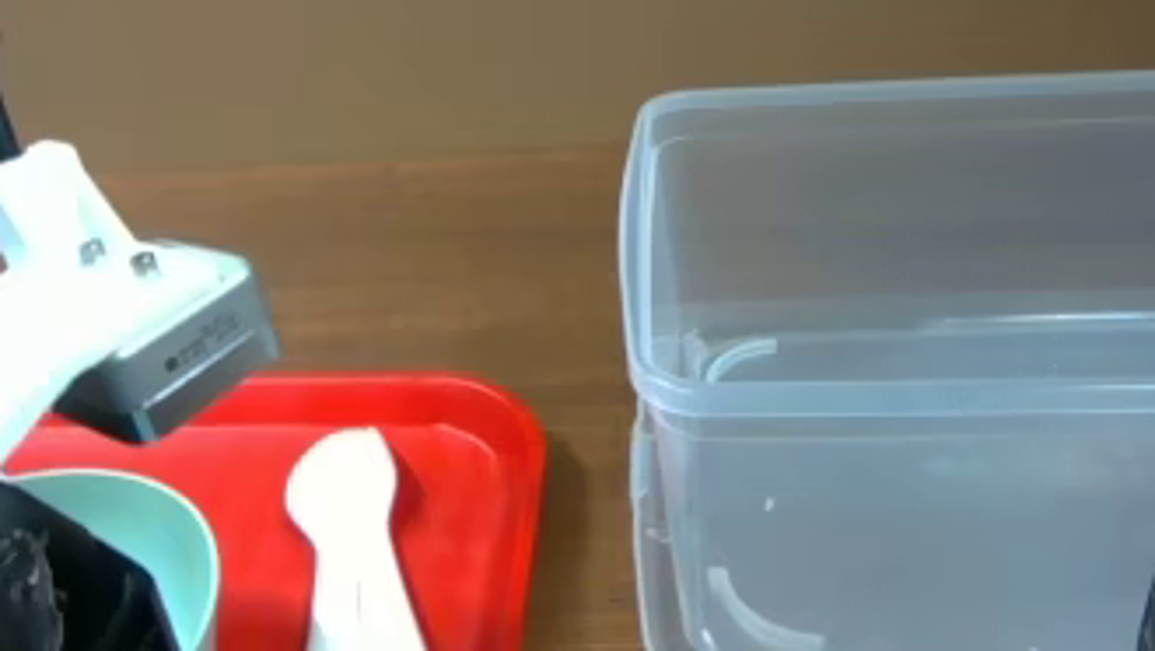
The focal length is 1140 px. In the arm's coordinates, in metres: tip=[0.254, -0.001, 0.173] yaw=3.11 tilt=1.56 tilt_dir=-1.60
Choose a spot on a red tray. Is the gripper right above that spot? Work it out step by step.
Red tray: pixel (456, 425)
Where the gripper would land: below the image
Error right in the image ≈ -0.062 m
Error up in the image ≈ 0.254 m
Image right, in the arm's axes = (cos(yaw), sin(yaw)) = (cos(3.11), sin(3.11)) = (-1.000, 0.032)
Image up, in the arm's axes = (-sin(yaw), cos(yaw)) = (-0.032, -1.000)
Move = error right × image right + error up × image up = -0.062 × (-1.000, 0.032) + 0.254 × (-0.032, -1.000) = (0.054, -0.256) m
Target = tip + move = (0.254, -0.001) + (0.054, -0.256) = (0.308, -0.257) m
Length of the move = √(0.054² + (-0.256)²) = 0.262 m
Lined up (within 0.02 m)? 0.262 ≥ 0.02, so no
